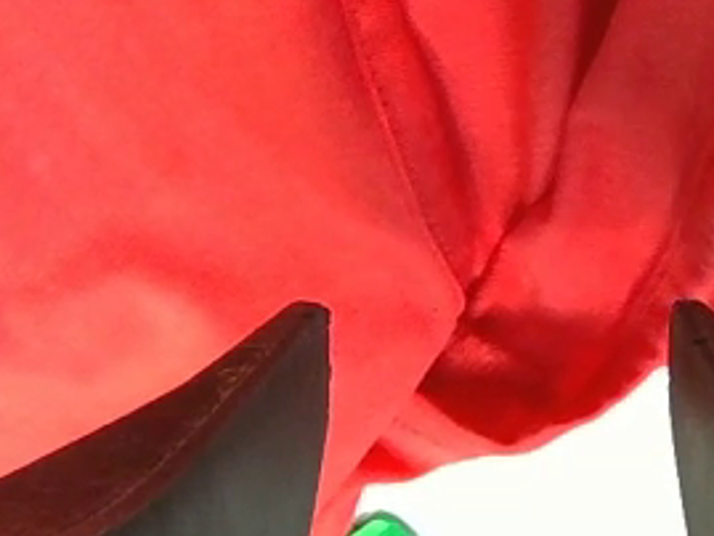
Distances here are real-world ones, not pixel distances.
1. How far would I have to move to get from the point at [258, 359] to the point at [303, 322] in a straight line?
Estimated: 1.8 centimetres.
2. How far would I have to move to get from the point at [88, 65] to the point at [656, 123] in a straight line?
Estimated: 7.8 centimetres.
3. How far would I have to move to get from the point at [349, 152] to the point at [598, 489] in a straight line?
Estimated: 11.7 centimetres.
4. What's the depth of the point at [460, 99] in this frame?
Somewhere near 14.9 centimetres.
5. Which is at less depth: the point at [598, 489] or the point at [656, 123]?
The point at [656, 123].
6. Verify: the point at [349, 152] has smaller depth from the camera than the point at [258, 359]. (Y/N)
N
